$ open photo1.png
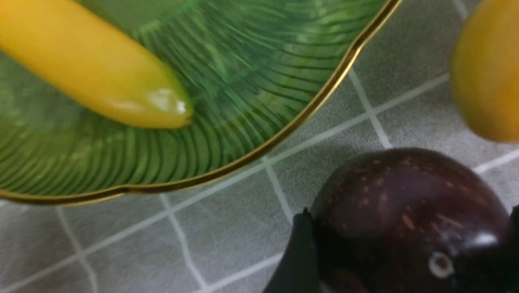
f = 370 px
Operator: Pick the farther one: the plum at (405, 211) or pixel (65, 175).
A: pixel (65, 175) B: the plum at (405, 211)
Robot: A: pixel (65, 175)
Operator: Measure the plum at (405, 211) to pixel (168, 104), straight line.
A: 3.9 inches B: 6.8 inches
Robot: A: 3.9 inches
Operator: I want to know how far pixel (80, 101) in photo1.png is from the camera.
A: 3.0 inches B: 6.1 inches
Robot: B: 6.1 inches
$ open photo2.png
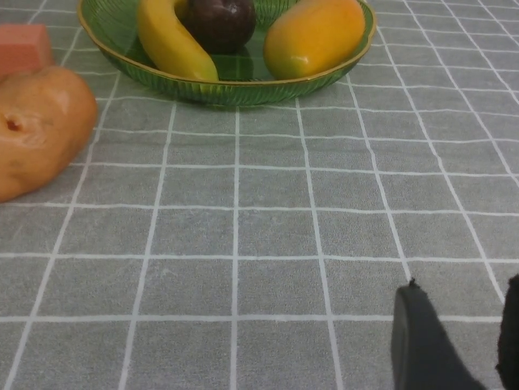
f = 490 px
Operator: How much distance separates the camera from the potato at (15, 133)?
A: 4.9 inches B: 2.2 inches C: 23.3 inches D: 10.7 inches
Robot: D: 10.7 inches
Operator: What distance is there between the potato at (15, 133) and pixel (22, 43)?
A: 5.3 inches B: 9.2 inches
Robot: A: 5.3 inches
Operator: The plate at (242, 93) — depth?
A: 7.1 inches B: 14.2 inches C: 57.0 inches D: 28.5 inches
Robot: B: 14.2 inches
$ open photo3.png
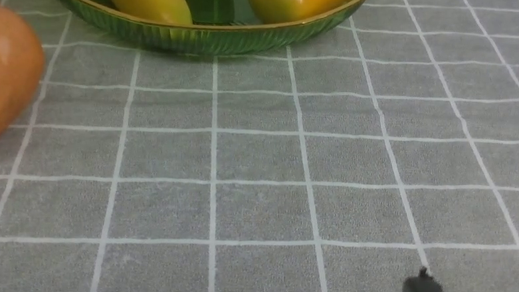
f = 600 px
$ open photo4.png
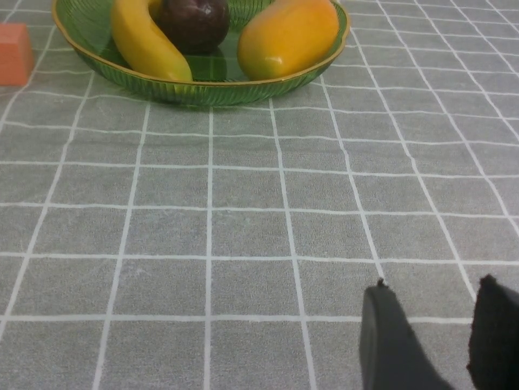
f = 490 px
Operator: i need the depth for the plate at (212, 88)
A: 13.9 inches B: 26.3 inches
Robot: A: 13.9 inches
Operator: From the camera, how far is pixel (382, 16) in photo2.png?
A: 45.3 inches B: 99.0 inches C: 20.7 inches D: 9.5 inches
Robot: C: 20.7 inches
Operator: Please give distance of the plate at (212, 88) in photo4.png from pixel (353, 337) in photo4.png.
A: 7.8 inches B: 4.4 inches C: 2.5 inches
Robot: A: 7.8 inches
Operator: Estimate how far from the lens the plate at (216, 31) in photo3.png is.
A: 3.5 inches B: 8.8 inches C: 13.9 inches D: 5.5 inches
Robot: C: 13.9 inches
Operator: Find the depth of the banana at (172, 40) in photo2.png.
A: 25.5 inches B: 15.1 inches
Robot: B: 15.1 inches
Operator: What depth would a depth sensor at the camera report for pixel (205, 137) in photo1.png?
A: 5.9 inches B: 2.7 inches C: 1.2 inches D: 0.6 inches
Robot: A: 5.9 inches
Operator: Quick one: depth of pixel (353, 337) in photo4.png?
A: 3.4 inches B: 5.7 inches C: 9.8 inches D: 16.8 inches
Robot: C: 9.8 inches
